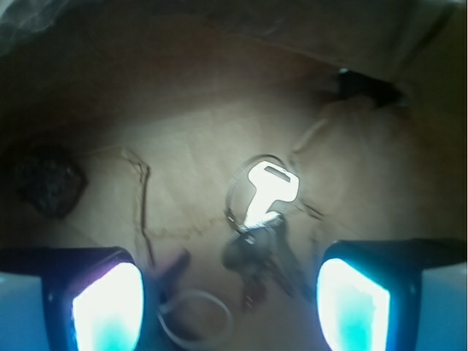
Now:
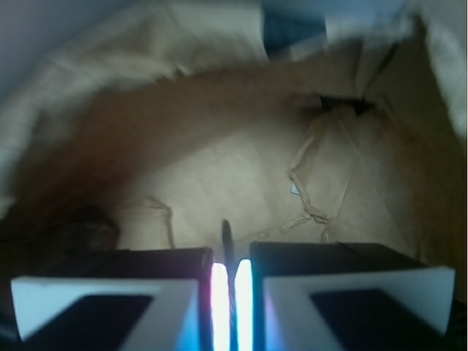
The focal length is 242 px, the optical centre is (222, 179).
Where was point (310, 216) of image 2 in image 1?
[304, 207]
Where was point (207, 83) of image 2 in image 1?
[222, 29]
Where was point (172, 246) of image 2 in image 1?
[143, 211]
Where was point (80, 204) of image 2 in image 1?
[49, 142]
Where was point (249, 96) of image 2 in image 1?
[264, 61]
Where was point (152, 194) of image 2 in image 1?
[133, 147]
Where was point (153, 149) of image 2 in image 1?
[144, 97]
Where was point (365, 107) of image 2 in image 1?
[387, 99]
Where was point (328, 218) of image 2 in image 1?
[323, 213]
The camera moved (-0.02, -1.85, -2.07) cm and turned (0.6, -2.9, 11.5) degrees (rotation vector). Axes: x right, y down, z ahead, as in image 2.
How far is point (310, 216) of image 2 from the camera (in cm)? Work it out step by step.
Match in image 1: (304, 207)
Lens distortion: small
Corrected for the turn = (304, 207) rotated by (-0.6, 2.9, -11.5) degrees = (322, 192)
Parallax in y = 192 - 216 = -24 px
Pixels from centre = 192 - 179 = 13 px
Depth = (focal length · move down - pixels from centre · move ahead) / parallax = (242 · (-1.85) - 13 · (-2.07)) / (-24) = (-447.7 - (-26.91)) / (-24) = -420.79 / (-24) = 17.5 cm
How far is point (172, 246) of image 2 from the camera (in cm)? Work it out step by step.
Match in image 1: (143, 211)
Lens distortion: small
Corrected for the turn = (143, 211) rotated by (-0.6, 2.9, -11.5) degrees = (164, 227)
Parallax in y = 227 - 246 = -19 px
Pixels from centre = 227 - 179 = 48 px
Depth = (focal length · move down - pixels from centre · move ahead) / parallax = (242 · (-1.85) - 48 · (-2.07)) / (-19) = (-447.7 - (-99.36)) / (-19) = -348.34 / (-19) = 18.3 cm
